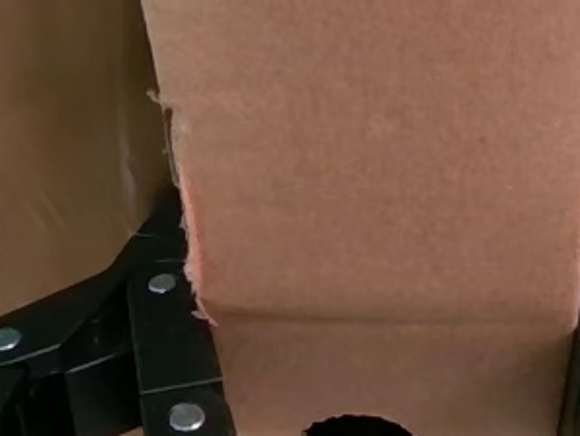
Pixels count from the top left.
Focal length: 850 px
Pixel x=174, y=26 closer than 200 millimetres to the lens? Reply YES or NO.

YES

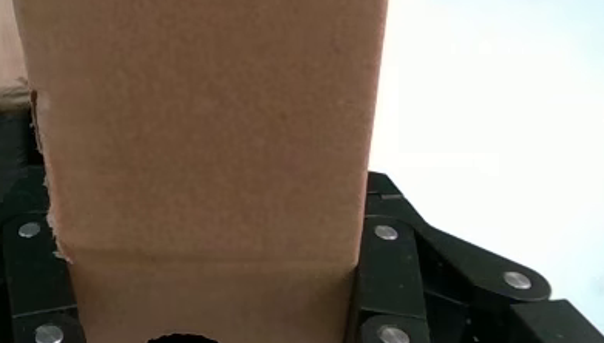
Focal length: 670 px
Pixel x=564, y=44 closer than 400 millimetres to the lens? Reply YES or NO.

NO

